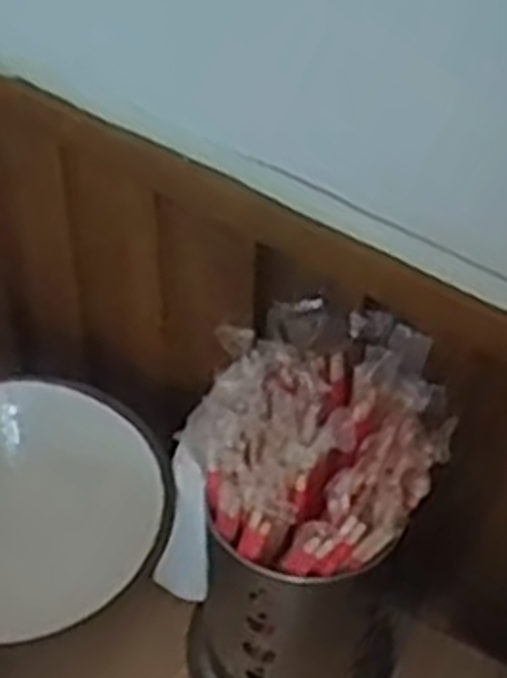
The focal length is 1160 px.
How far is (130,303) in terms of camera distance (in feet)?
2.204

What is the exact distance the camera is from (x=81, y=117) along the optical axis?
0.585 metres

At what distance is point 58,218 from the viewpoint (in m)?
0.656

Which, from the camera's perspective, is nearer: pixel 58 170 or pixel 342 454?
pixel 342 454

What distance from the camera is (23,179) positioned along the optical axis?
0.650 m

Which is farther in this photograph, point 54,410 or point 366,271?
point 54,410

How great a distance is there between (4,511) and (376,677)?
0.770 ft

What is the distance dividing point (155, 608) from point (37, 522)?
0.085 meters

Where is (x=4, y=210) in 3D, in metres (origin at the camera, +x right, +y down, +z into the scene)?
(-0.144, -0.074, 0.685)

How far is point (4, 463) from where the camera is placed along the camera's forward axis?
66.8cm

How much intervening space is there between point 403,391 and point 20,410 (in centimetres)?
25.0

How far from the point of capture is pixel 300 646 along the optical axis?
1.994 feet

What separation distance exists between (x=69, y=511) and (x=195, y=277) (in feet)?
0.536

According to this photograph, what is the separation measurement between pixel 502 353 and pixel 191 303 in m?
0.186

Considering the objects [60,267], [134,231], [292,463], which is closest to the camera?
[292,463]

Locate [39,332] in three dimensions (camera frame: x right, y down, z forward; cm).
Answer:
(-13.7, -0.4, 74.9)

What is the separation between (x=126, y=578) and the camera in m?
0.675

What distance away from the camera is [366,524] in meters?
0.493

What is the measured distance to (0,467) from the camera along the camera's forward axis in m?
0.667

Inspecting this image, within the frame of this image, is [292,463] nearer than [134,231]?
Yes

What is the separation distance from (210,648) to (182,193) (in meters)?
0.257

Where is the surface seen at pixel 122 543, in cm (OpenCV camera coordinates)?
(-7.7, 12.1, 67.6)

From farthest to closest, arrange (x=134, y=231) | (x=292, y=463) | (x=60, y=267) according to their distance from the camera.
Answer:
1. (x=60, y=267)
2. (x=134, y=231)
3. (x=292, y=463)
